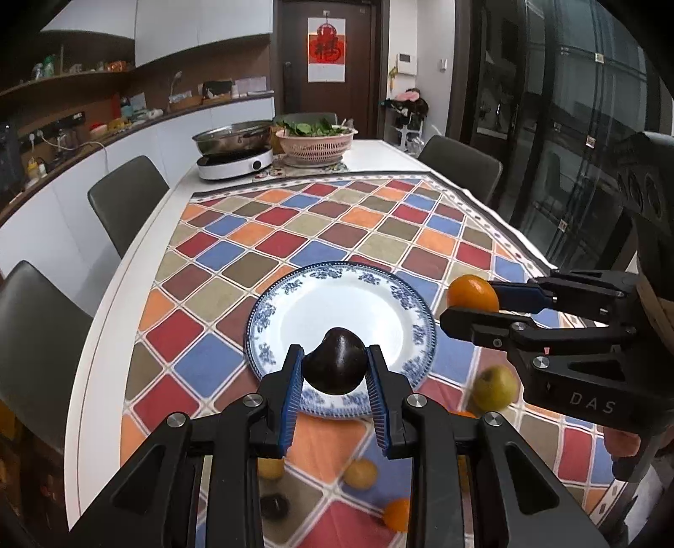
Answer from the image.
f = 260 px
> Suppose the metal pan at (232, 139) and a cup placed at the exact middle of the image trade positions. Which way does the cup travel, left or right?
Left.
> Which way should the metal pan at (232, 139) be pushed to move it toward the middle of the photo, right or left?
Right.
